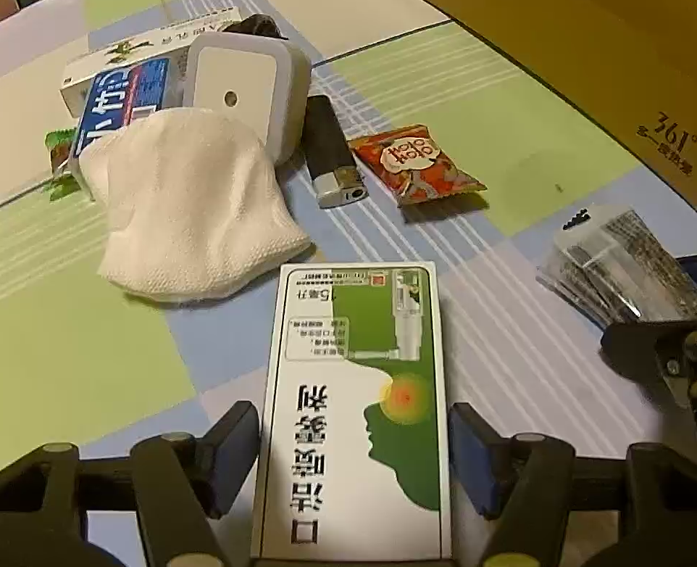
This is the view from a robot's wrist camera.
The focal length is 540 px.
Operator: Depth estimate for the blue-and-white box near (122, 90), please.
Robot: 27.2 cm.
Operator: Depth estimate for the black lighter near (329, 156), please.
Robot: 26.1 cm.
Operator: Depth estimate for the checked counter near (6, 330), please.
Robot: 22.3 cm.
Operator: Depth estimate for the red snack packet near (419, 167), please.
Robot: 23.7 cm.
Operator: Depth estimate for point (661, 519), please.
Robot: 6.4 cm.
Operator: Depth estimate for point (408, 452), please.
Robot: 14.6 cm.
